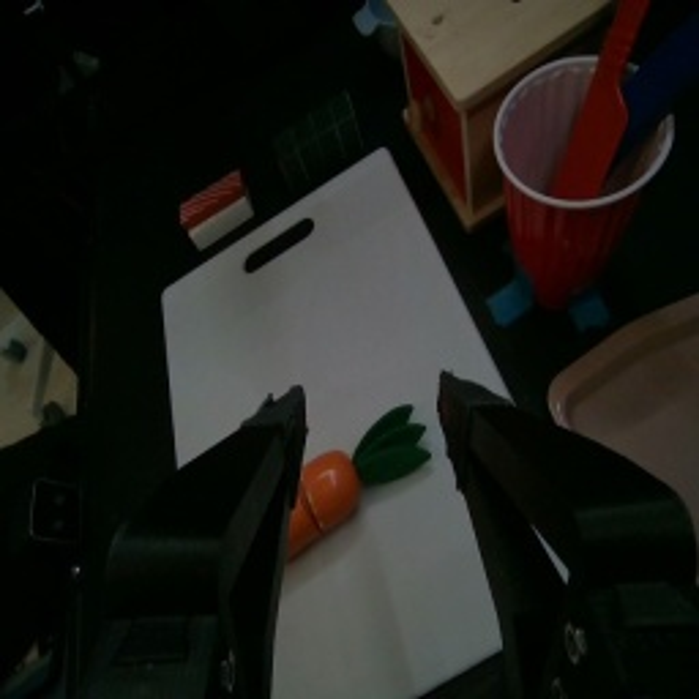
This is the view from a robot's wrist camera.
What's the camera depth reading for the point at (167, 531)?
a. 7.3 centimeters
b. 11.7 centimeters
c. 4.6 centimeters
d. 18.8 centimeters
a
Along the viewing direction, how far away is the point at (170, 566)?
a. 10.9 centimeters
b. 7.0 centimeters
b
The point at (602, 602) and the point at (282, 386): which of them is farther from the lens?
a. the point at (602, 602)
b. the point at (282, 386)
b
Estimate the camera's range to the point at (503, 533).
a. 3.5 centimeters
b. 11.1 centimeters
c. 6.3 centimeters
b
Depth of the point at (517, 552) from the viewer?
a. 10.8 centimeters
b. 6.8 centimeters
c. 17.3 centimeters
a
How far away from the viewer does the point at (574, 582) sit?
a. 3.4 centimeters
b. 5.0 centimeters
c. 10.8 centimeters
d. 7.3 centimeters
d
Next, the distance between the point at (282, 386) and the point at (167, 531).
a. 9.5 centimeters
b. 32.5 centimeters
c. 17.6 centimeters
b
